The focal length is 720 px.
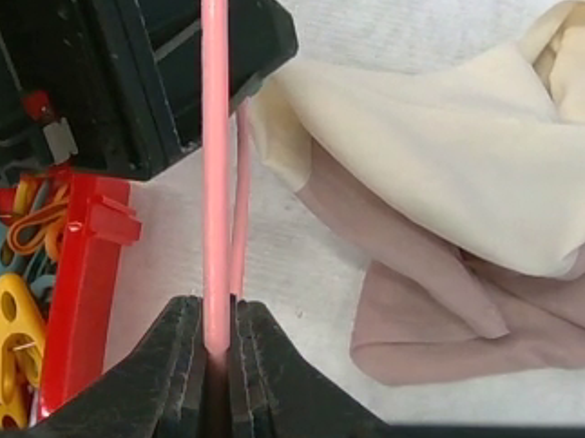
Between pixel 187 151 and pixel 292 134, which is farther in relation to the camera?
pixel 292 134

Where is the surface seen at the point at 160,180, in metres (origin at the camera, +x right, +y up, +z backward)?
(-0.068, 0.020, -0.360)

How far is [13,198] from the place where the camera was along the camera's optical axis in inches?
13.56

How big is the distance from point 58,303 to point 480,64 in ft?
0.659

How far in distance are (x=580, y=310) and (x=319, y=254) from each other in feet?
0.383

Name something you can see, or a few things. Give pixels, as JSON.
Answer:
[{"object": "pink hanger", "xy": [218, 53]}]

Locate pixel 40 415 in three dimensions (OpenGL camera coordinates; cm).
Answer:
(-10.1, -7.9, -27.7)

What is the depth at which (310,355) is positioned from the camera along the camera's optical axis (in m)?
0.346

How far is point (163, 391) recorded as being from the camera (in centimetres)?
9.0

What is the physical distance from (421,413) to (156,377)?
26.4 centimetres

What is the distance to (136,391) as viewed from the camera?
90 mm

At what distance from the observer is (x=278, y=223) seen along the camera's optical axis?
1.160ft

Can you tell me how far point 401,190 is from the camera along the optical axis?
26.6 centimetres

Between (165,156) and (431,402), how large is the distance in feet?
0.750

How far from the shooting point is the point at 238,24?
193 millimetres

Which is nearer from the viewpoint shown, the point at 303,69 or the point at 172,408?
the point at 172,408

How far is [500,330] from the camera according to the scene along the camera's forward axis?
1.048 ft

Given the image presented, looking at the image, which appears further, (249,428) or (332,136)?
(332,136)
